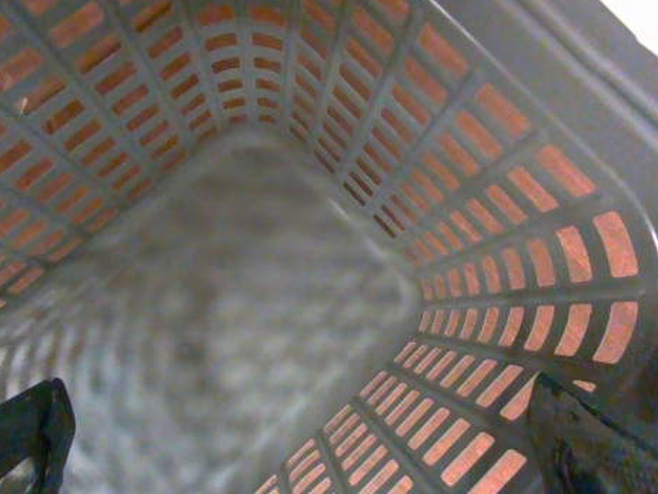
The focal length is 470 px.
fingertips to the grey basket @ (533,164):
9.7 centimeters right, 1.4 centimeters up and 11.7 centimeters forward
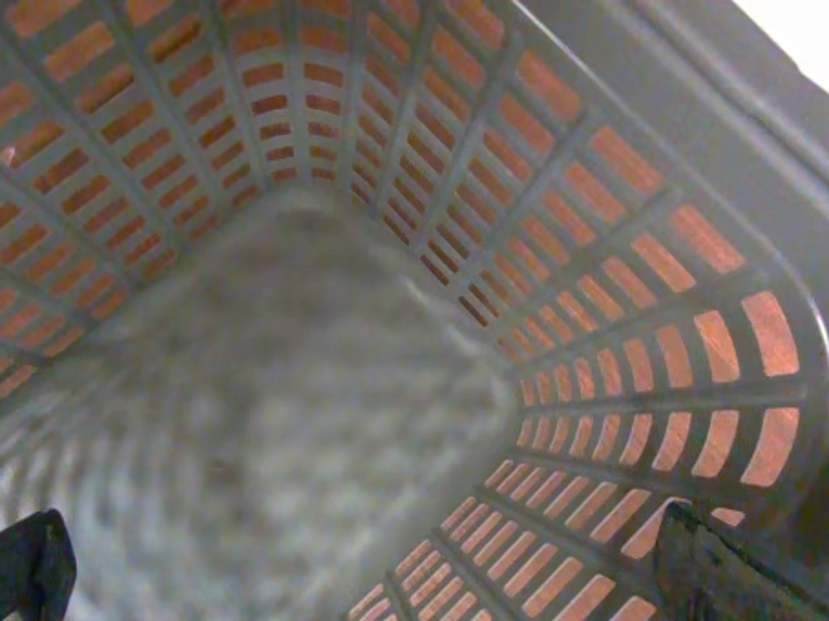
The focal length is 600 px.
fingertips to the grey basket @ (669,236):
9.9 centimeters right, 1.5 centimeters up and 11.6 centimeters forward
